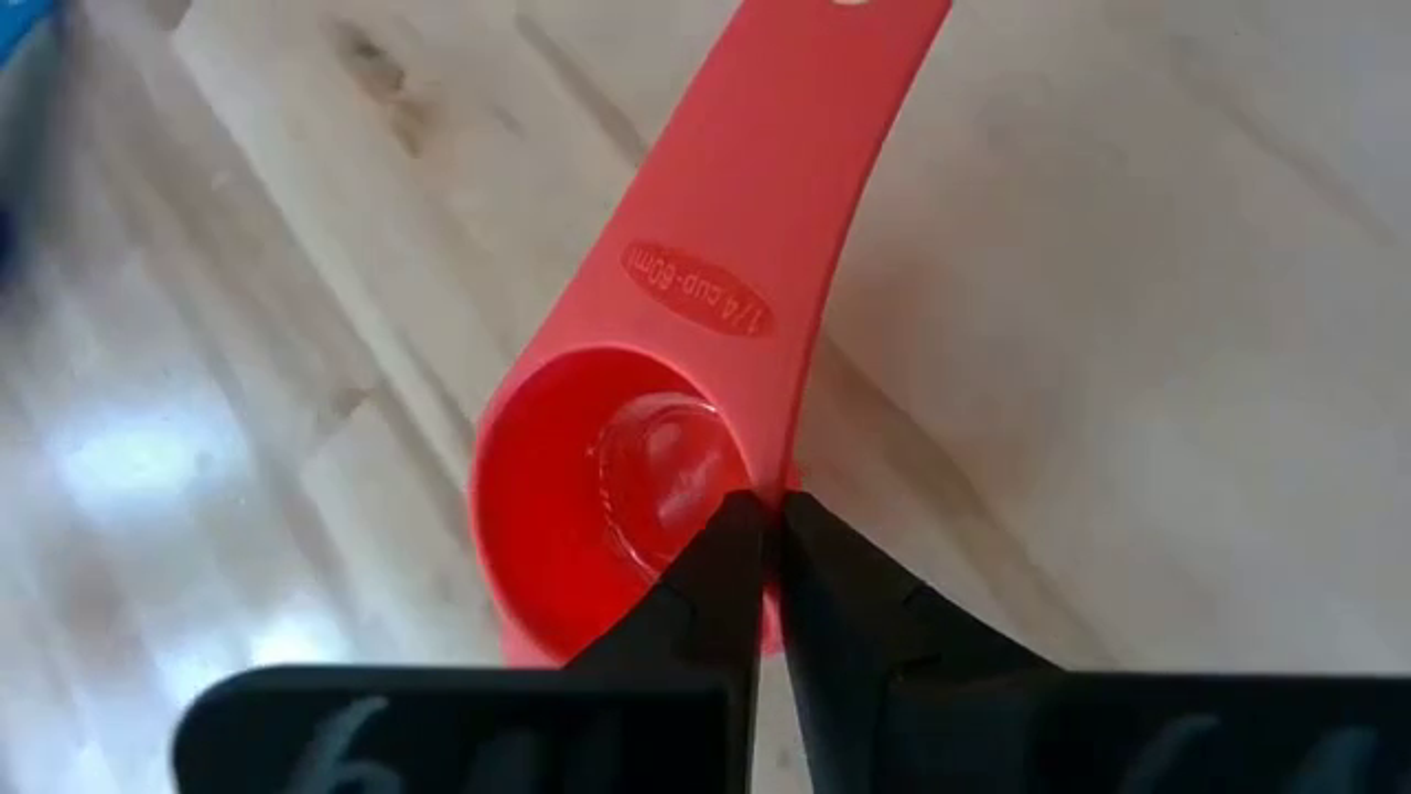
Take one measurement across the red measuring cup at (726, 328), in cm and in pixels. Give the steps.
Real span: about 3.7 cm
Opposite edges: (596, 246), (803, 377)
Span in pixels = sqrt((803 - 596)^2 + (377 - 246)^2) = 245 px
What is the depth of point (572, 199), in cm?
17.5
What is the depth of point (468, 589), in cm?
18.4
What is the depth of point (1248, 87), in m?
0.126
